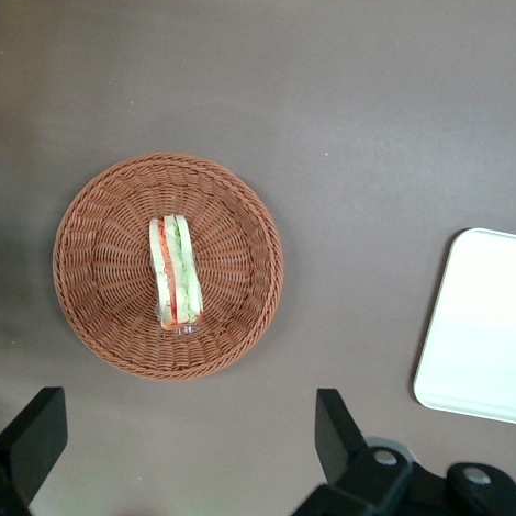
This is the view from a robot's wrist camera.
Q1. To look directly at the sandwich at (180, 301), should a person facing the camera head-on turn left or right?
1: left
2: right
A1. 2: right

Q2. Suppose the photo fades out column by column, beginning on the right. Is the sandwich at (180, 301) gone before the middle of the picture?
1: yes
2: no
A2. 2: no

